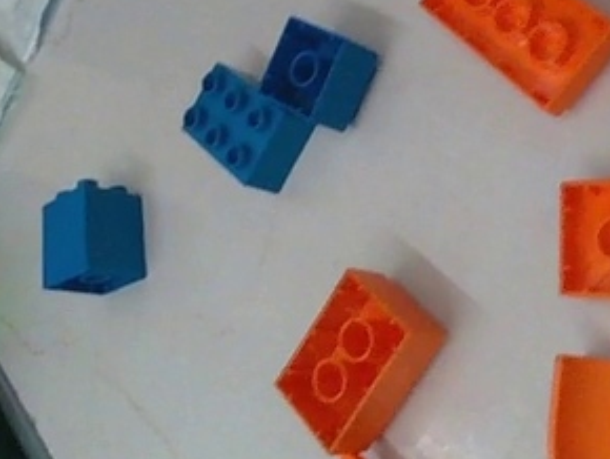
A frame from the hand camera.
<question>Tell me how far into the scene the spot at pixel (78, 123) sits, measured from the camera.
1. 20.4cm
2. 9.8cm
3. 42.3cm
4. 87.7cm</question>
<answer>3.</answer>
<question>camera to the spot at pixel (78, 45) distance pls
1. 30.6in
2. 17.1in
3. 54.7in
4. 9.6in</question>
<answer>2.</answer>
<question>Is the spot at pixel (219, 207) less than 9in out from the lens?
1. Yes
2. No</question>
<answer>2.</answer>
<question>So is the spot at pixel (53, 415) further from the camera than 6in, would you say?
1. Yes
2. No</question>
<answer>1.</answer>
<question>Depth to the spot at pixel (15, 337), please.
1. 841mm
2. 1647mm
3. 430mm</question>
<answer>3.</answer>
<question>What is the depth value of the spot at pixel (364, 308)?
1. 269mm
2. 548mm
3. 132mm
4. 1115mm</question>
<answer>1.</answer>
